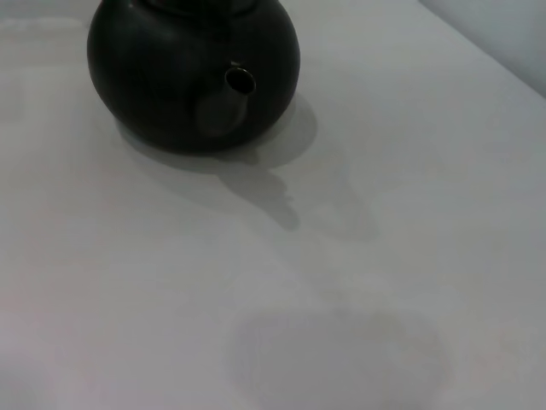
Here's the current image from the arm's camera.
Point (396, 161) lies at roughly 35.0 centimetres from the camera.
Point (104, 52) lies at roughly 29.2 centimetres from the camera.
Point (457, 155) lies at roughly 36.2 centimetres from the camera.
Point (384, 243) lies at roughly 29.4 centimetres from the camera.
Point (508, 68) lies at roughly 47.0 centimetres from the camera.
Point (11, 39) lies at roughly 41.1 centimetres from the camera.
